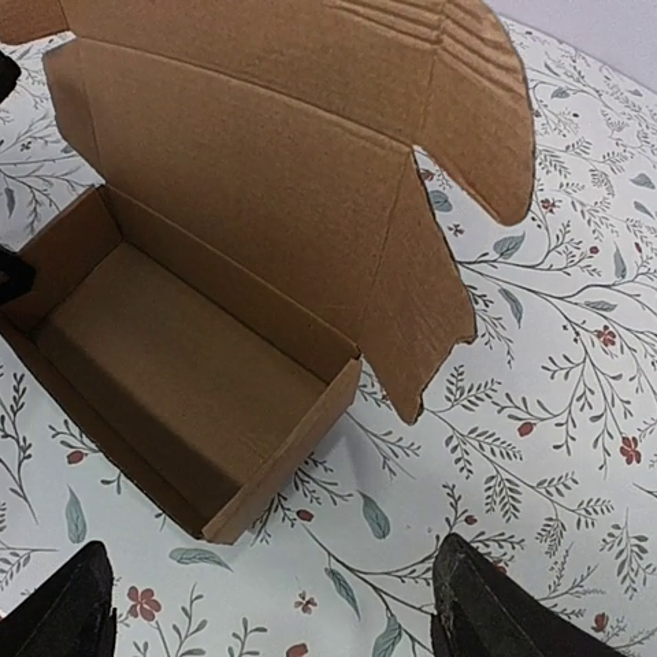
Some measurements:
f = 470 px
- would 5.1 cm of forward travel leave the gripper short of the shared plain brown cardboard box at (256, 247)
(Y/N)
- Y
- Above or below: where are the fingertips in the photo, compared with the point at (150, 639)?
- above
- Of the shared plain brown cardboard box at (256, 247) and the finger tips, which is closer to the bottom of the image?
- the finger tips
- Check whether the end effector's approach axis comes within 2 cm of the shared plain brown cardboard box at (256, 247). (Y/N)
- N
